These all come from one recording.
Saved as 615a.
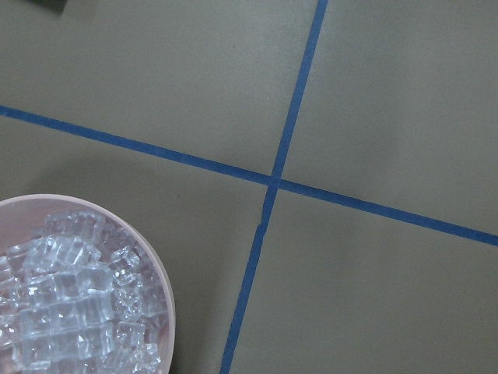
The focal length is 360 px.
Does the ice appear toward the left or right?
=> left
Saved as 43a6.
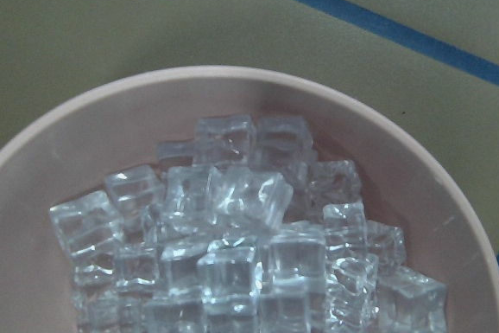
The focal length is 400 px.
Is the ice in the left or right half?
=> left
